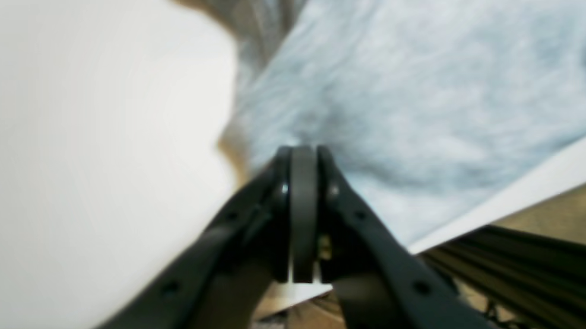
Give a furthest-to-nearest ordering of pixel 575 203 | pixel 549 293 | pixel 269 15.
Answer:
pixel 575 203 > pixel 549 293 > pixel 269 15

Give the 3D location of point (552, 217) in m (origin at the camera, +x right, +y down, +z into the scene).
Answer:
(0.689, 0.140, 0.827)

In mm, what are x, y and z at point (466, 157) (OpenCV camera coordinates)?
(71, -3, 130)

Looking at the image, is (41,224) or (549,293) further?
(549,293)

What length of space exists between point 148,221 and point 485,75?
150mm

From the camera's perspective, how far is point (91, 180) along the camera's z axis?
0.137 m

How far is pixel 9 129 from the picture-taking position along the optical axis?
139 mm

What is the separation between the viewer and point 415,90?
5.02 inches

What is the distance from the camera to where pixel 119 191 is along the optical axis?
0.446 ft

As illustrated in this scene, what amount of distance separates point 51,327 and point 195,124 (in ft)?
0.351

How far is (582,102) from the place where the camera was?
0.129m

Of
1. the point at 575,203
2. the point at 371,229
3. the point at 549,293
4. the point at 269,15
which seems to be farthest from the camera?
the point at 575,203

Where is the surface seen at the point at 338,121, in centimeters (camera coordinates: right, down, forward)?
(1.8, -1.7, 12.7)

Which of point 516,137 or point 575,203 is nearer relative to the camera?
point 516,137

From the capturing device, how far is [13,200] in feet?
0.454

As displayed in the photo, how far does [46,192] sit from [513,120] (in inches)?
7.73

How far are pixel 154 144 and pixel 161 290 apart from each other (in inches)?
3.42

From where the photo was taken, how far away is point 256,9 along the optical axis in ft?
0.423

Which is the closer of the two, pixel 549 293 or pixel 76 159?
pixel 76 159

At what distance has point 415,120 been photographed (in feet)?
0.420

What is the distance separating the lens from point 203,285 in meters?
0.064

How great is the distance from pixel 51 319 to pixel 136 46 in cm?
12.2

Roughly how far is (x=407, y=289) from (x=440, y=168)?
0.081 metres
